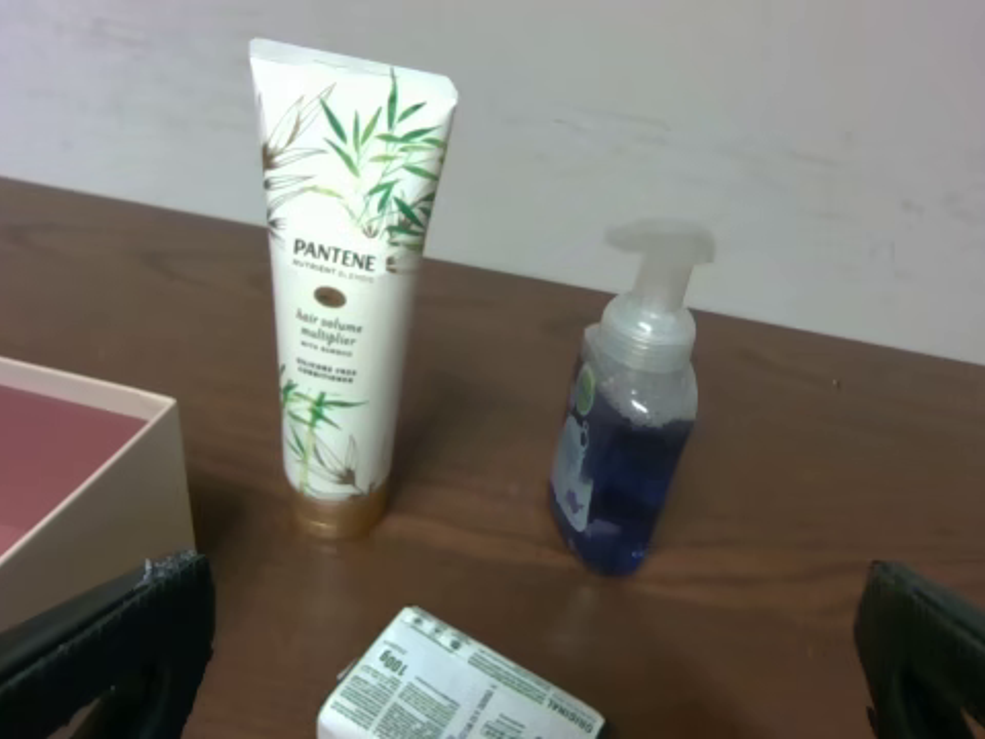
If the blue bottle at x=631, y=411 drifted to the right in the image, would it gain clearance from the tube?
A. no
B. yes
B
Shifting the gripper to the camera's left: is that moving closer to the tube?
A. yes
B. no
A
